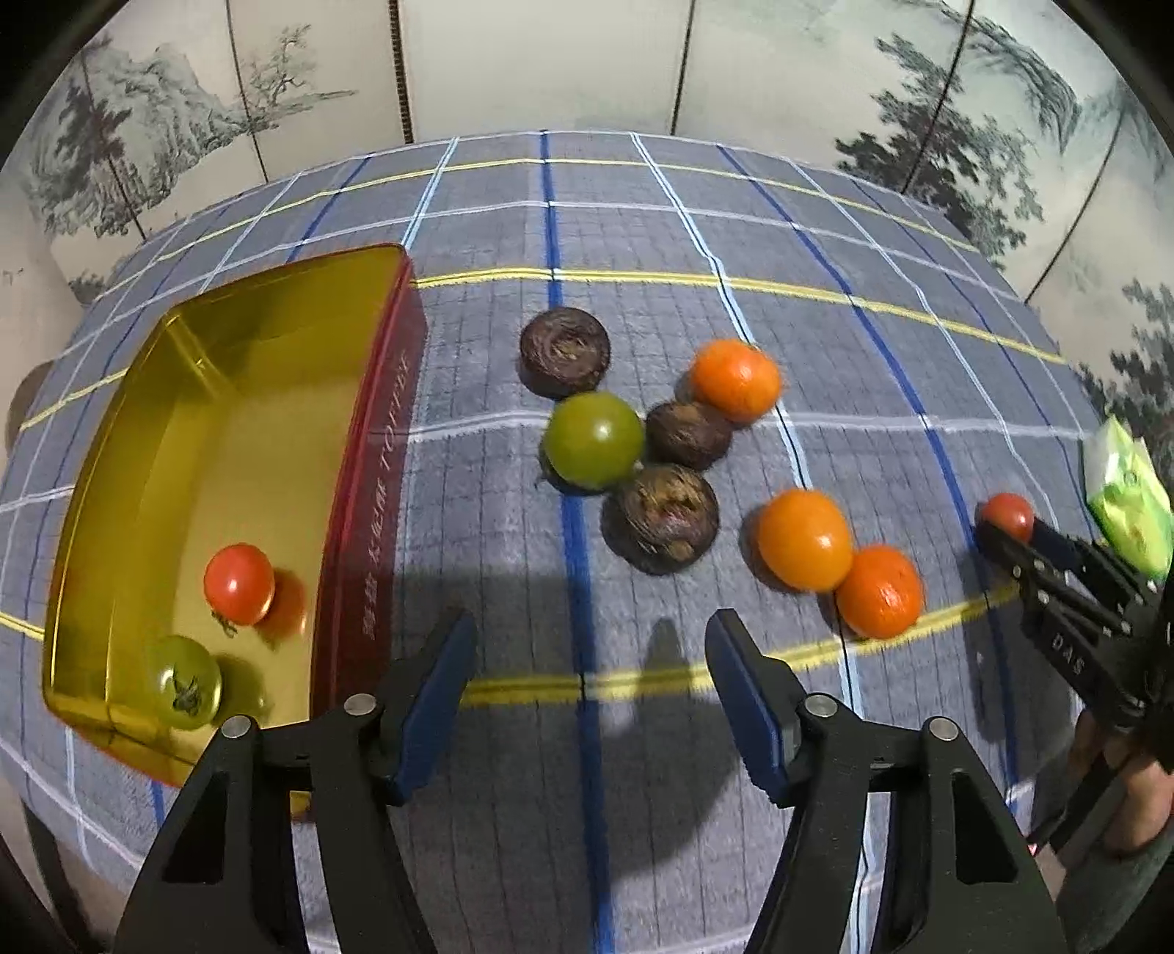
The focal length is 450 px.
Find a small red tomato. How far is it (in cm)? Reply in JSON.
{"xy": [238, 577], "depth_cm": 12.4}
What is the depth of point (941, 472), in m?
0.194
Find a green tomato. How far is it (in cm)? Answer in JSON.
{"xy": [593, 442], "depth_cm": 15.3}
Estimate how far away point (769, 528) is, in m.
0.151
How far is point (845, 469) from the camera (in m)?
0.190
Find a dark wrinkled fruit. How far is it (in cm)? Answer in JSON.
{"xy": [564, 346], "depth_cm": 18.4}
